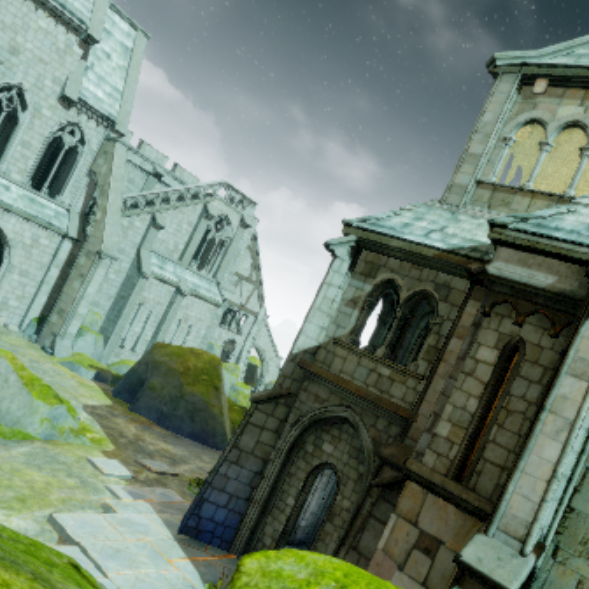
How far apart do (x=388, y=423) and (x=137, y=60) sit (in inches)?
1195

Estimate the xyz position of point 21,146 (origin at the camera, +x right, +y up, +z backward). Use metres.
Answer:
(-13.55, 7.32, -30.76)

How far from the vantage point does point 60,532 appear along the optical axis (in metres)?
11.5

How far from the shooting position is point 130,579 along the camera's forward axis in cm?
1044

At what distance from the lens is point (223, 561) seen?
12.7m

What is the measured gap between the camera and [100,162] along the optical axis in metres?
32.9

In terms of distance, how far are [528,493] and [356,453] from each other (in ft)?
18.7

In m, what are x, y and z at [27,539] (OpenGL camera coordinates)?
(-1.65, -1.54, -3.61)

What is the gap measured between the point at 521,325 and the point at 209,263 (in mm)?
37662

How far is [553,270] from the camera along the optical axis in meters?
8.50

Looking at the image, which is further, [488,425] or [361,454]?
[361,454]

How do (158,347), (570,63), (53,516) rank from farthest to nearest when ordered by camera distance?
1. (158,347)
2. (570,63)
3. (53,516)

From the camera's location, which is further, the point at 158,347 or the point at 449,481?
the point at 158,347

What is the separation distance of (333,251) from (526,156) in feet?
21.8

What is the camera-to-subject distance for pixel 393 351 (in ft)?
53.0

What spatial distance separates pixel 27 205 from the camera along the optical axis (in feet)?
101

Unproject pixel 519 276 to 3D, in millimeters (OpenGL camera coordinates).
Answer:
(3668, 278, -8762)

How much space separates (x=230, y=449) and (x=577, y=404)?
854 cm

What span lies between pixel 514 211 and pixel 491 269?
182 inches

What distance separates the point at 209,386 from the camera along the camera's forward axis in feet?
85.1

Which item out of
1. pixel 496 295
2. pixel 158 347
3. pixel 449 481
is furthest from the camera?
pixel 158 347

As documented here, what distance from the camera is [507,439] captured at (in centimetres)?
824
